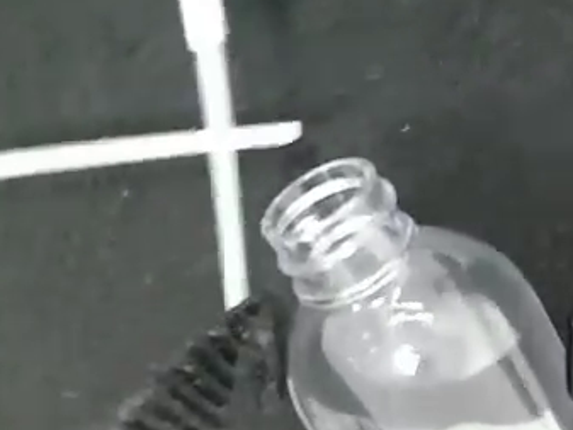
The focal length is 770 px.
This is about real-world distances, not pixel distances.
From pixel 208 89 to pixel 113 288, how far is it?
0.164 feet

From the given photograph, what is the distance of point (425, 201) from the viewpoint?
140 mm

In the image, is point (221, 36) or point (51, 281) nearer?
point (221, 36)

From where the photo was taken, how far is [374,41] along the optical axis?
12.9cm

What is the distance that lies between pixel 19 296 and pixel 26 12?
5.4cm

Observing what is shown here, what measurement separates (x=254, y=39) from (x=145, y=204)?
3.7cm

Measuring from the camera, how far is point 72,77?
0.446ft

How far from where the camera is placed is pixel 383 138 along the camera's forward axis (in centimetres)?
13.6

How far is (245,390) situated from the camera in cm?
11.0

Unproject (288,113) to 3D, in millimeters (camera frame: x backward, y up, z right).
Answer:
(-136, 18, 0)

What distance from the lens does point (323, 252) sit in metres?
0.12

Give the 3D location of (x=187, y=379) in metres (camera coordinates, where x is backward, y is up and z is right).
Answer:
(-0.110, -0.023, -0.014)

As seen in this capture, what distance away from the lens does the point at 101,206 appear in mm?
145

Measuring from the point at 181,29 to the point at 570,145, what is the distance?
7.1 cm

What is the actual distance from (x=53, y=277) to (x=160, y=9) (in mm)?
55

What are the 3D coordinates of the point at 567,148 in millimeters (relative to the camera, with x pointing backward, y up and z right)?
(-134, 12, 50)

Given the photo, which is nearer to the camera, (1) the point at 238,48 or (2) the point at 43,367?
(1) the point at 238,48

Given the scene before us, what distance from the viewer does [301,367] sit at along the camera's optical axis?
124 millimetres

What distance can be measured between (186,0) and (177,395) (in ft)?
0.19

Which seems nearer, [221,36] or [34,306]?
[221,36]

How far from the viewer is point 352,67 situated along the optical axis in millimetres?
131
